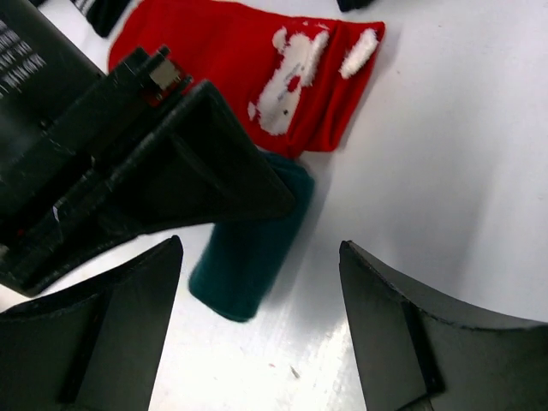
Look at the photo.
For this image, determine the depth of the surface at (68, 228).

I'd say 114 millimetres.

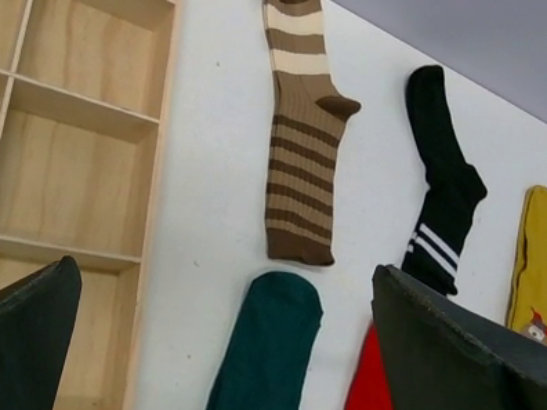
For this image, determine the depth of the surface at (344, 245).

I'd say 555 millimetres.

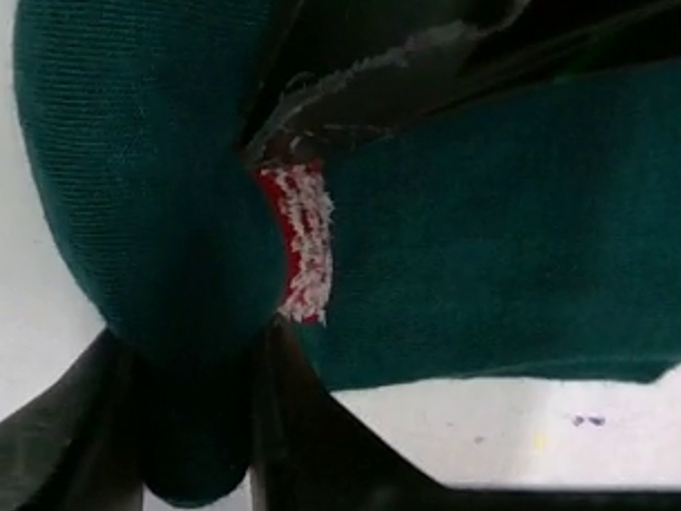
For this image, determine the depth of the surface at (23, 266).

I'd say 151 millimetres.

